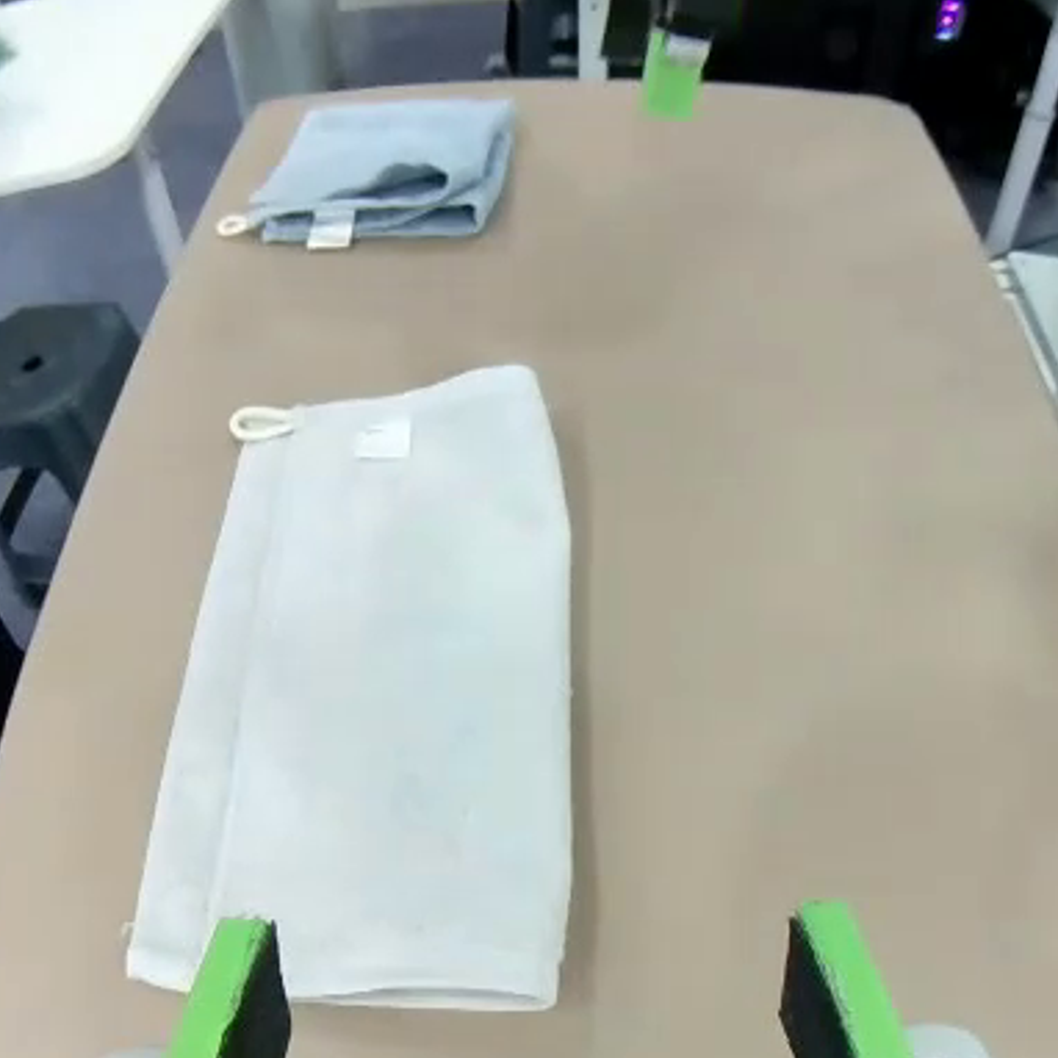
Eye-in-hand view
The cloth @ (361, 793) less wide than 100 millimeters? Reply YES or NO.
NO
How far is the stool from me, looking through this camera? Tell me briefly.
1239 millimeters from the camera.
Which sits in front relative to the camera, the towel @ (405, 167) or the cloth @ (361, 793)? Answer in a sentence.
That would be the cloth.
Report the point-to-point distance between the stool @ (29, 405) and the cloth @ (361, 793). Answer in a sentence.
My estimate is 1093 millimeters.
